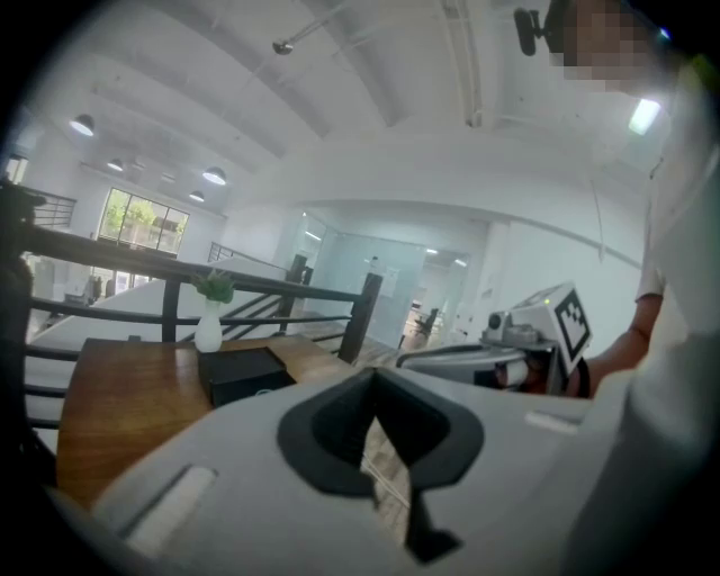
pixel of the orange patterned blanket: not in this picture
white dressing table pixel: no white dressing table visible
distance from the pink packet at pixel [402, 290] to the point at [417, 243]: not in view
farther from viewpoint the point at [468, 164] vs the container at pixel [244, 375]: the point at [468, 164]
